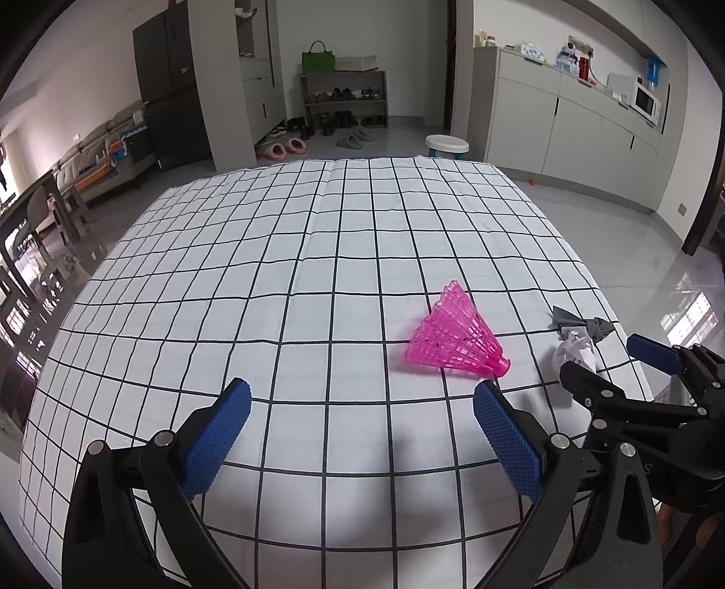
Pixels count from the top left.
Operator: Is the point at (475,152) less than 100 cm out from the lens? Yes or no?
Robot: no
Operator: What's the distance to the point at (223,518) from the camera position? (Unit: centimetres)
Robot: ~11.4 cm
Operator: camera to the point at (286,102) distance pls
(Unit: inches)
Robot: ~88.3 in
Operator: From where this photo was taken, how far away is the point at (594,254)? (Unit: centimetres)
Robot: ~97.1 cm
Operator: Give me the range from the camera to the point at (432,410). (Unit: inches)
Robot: ~6.5 in
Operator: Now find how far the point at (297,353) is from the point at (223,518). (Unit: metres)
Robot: ~0.129 m
